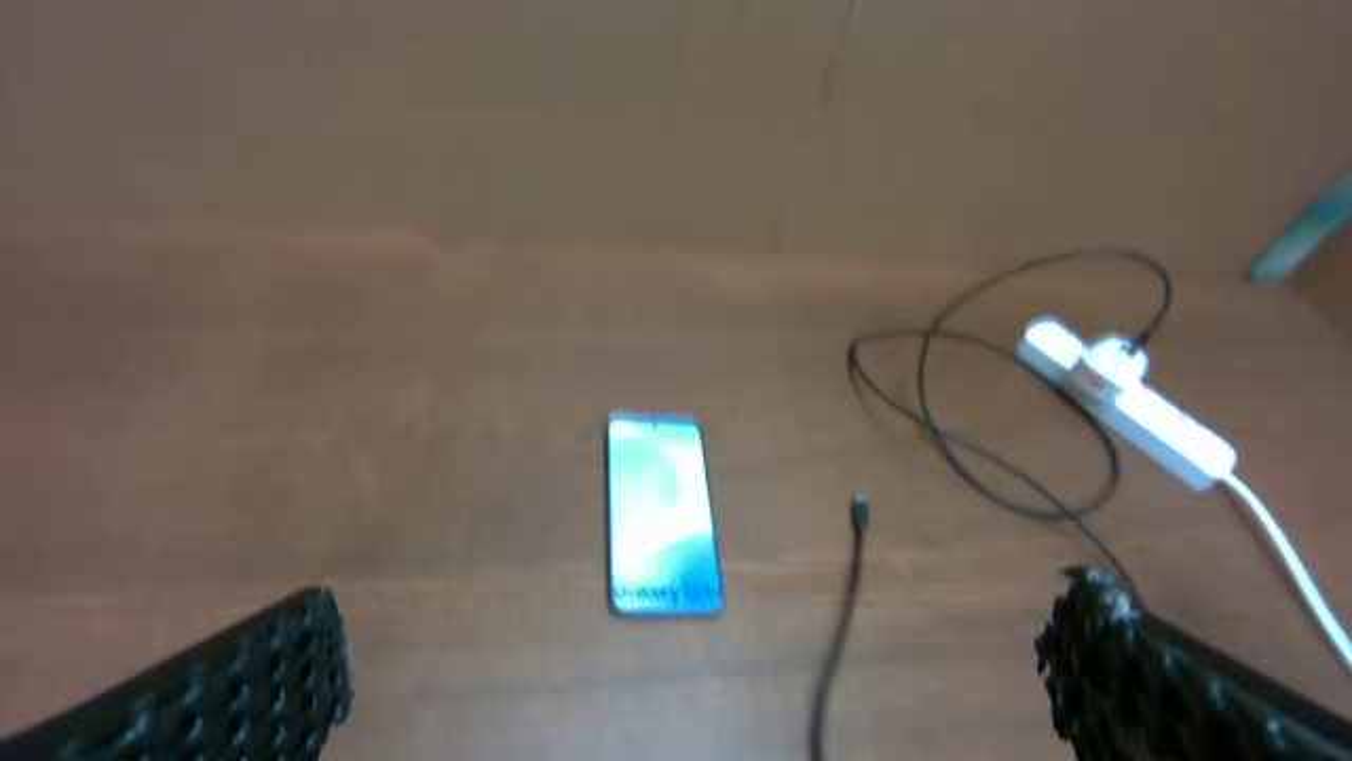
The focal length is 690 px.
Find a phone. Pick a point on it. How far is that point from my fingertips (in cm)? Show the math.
Where the fingertips would meet: at (671, 625), depth ≈ 9.5 cm
Phone: at (660, 506), depth ≈ 48.7 cm
Ahead = object depth − fingertip depth = 48.7 − 9.5 = 39.2 cm
Right of the fingertips ≈ -1.2 cm
Down from the fingertips ≈ 5.4 cm
Distance = √(ahead² + right² + down²) = √(39.2² + (-1.2)² + 5.4²) = 39.6 cm
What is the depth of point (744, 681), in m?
0.42
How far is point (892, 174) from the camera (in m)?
0.72
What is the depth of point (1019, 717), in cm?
43.4
